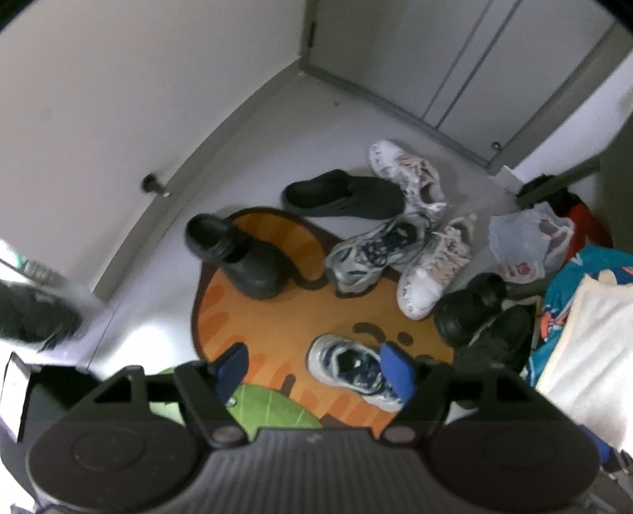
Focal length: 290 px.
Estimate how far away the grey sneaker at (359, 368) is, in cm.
52.8
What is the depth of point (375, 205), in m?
0.657
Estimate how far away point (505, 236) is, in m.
0.672
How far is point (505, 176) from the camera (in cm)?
76.7
